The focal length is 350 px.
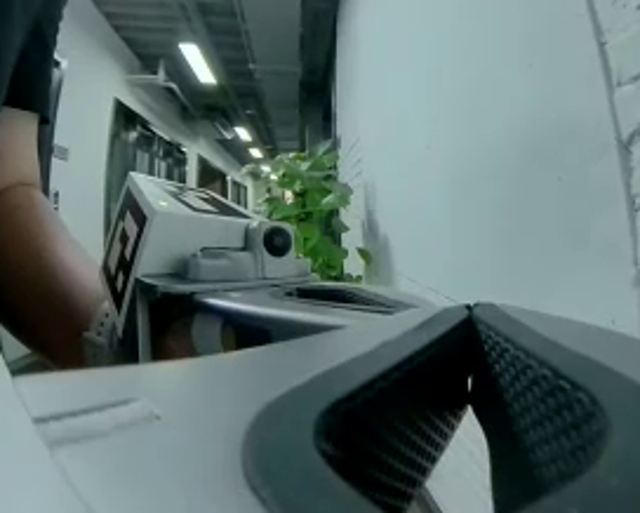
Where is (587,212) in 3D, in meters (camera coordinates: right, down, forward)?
(0.289, -0.033, 0.321)

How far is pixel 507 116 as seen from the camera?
44.7 centimetres

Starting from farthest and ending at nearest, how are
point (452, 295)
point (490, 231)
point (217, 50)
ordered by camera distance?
point (217, 50) → point (452, 295) → point (490, 231)

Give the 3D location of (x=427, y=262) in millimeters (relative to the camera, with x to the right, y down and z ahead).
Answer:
(268, 23, 920)

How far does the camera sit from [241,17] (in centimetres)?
264.3

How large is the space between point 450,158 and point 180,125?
518.5 cm

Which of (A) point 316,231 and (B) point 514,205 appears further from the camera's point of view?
(A) point 316,231

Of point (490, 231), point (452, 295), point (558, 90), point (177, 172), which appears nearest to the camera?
point (558, 90)

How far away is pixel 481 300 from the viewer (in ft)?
2.090

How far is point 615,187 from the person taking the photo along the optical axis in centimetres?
27.0

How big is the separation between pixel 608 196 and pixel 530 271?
194 millimetres

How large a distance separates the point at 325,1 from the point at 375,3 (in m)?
1.704

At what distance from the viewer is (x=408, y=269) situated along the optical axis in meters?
1.114

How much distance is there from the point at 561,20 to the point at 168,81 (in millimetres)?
4722

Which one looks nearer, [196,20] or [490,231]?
[490,231]

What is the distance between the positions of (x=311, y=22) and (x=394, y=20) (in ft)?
7.707

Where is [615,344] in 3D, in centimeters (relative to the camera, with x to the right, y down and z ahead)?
(7.2, 2.9, 7.4)

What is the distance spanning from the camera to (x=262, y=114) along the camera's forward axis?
5199mm

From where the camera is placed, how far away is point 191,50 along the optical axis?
3514 millimetres

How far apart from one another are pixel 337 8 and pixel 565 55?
3039 mm

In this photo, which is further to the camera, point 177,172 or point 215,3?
point 177,172

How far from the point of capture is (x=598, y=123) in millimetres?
271

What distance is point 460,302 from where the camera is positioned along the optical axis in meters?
0.742
